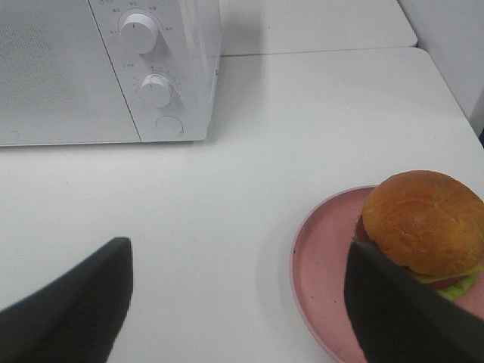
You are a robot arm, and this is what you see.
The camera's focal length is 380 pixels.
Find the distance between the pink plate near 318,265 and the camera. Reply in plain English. The distance between the camera and the pink plate near 318,265 comes out to 15.3 in.
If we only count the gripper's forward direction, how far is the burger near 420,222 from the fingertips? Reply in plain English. Only counting the approach direction, the burger near 420,222 is forward of the fingertip plane by 6.1 in.
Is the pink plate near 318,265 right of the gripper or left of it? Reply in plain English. With respect to the fingers, the pink plate near 318,265 is located on the right.
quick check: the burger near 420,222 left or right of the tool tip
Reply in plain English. From the hand's current position, the burger near 420,222 is to the right.
